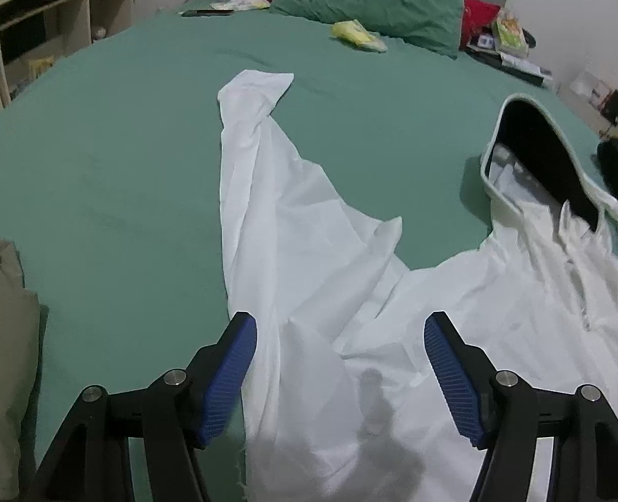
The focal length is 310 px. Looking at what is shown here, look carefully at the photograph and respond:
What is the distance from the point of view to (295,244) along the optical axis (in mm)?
203

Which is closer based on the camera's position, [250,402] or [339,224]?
[250,402]

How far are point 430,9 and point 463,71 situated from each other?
0.244 metres

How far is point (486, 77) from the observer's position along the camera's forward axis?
643mm

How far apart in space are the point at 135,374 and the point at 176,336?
3.4 cm

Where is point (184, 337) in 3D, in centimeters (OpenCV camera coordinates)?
(-7.1, 4.9, 16.3)

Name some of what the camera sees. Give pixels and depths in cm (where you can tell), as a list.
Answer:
- shelf desk (42, 6)
- white hoodie (495, 333): 17.5 cm
- yellow packet (359, 34): 56.8 cm
- green bed sheet (92, 157): 24.3 cm

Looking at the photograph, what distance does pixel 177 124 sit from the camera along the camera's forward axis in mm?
288

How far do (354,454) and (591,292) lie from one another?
274 millimetres

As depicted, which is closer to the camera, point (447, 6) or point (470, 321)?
point (470, 321)

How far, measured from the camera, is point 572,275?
223 mm

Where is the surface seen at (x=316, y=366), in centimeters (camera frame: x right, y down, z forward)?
(0.3, 5.6, 14.5)

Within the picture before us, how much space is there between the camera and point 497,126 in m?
0.250

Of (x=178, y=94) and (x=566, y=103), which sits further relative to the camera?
(x=566, y=103)

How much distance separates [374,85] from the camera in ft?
1.385

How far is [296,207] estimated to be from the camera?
0.228 m

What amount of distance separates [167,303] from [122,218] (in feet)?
0.282

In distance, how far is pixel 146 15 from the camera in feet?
3.906
